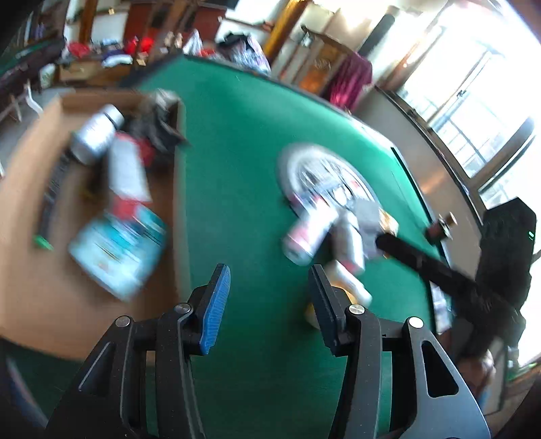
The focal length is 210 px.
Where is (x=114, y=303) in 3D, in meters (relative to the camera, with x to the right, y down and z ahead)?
(-0.130, 0.069, 0.131)

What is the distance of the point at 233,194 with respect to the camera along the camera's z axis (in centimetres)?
24.8

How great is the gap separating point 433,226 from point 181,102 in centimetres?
61.2

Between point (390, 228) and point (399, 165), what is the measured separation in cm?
47.5

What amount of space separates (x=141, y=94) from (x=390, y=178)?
0.592 m

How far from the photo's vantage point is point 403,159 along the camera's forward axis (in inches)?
26.68

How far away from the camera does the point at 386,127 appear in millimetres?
1509

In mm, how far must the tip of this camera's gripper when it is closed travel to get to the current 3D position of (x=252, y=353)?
91

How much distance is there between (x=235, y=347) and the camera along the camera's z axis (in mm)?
159

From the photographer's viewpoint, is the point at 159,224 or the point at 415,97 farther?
the point at 415,97

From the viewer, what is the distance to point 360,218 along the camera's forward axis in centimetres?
28.5

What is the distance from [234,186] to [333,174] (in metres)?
0.200

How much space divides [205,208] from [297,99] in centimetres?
47.5

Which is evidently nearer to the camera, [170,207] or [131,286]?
[131,286]

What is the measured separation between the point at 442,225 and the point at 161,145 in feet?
1.980

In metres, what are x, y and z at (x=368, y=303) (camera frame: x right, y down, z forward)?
(0.135, 0.111, 0.244)

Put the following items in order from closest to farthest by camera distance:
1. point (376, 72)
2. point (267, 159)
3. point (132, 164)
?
point (132, 164) → point (267, 159) → point (376, 72)

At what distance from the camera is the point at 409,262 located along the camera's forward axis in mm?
127

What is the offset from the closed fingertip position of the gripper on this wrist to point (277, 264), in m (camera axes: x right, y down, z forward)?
(0.010, 0.012, 0.092)

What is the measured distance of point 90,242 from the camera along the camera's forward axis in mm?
123

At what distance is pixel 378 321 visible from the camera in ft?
0.219

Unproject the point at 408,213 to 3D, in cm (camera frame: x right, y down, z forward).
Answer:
(35.5, -2.0, 44.5)

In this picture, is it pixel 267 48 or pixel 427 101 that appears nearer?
pixel 427 101

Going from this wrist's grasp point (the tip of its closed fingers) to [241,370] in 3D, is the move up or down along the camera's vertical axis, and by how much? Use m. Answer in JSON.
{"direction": "down", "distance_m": 0.096}

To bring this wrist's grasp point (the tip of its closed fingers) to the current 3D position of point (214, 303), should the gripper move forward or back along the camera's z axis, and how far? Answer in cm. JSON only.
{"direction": "back", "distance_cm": 4.3}

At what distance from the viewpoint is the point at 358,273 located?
0.265 metres

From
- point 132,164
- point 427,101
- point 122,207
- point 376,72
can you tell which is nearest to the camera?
point 122,207
